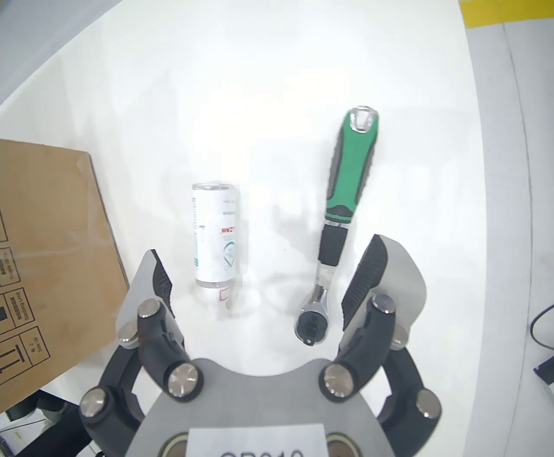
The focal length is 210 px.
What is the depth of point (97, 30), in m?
0.22
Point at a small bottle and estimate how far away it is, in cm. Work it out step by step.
Location: (216, 234)
Opposite edges: (194, 242), (238, 242)
Apparent size = 238 − 194 = 44 px
True size ≈ 3.8 cm
Distance from the camera = focal length × true size ÷ apparent size = 210 × 3.8 ÷ 44 = 18.1 cm
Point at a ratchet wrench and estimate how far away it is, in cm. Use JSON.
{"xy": [342, 215], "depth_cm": 16.3}
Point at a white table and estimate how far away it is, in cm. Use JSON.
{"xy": [280, 108], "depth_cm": 18.1}
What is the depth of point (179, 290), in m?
0.25
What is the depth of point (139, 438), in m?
0.05
